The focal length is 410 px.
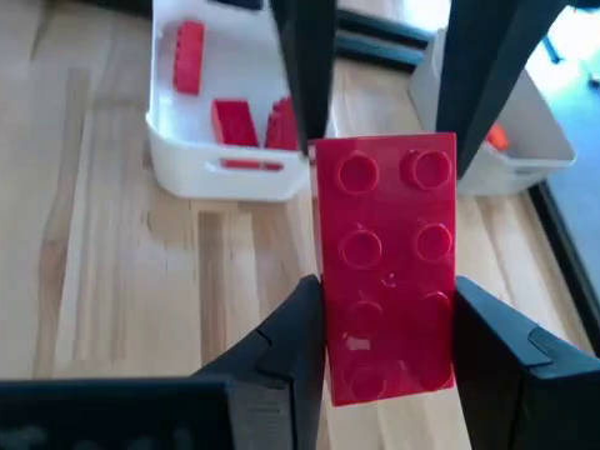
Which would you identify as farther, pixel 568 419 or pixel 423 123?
pixel 423 123

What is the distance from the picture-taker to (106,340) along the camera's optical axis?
11.22 inches

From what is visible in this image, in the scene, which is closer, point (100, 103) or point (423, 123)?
point (100, 103)

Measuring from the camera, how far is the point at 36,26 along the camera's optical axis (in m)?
0.383

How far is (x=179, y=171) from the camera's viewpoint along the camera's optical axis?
1.026ft

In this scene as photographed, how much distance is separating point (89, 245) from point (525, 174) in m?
0.425

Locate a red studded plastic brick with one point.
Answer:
[384,265]

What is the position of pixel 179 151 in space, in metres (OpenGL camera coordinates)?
(-0.081, 0.050, -0.286)

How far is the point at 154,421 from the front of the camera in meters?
0.038

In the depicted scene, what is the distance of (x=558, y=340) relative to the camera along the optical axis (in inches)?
2.58

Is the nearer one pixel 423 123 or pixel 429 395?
pixel 429 395

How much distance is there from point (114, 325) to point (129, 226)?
7.6 cm

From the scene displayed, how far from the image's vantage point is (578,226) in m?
1.896

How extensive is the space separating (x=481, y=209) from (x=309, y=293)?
42.1 centimetres

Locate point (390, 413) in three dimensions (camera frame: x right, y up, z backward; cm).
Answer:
(7.3, -15.1, -31.8)

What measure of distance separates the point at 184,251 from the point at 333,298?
25.6cm

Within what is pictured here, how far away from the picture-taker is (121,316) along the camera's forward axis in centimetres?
29.5

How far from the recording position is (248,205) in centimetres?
36.6
